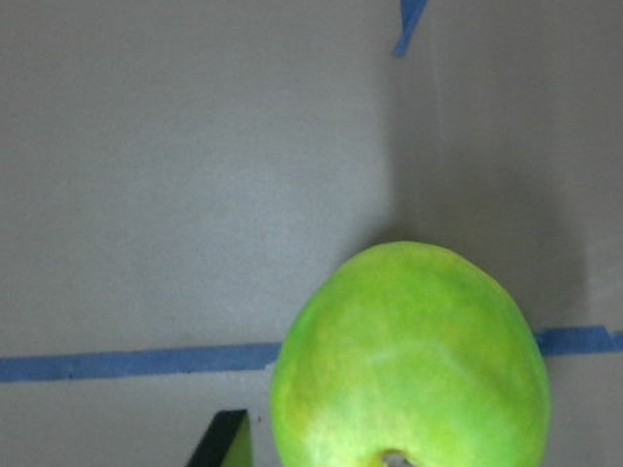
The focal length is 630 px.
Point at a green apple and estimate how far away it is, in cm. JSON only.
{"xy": [410, 403], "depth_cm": 15.5}
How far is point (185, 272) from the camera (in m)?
0.22
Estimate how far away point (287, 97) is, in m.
0.20
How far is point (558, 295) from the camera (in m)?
0.21
